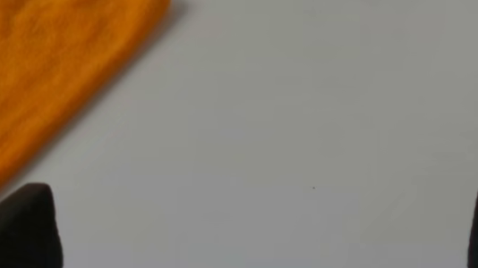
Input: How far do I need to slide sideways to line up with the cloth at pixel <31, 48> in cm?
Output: Left: 17.7 centimetres
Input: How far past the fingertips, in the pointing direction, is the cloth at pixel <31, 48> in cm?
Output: 31.7 centimetres
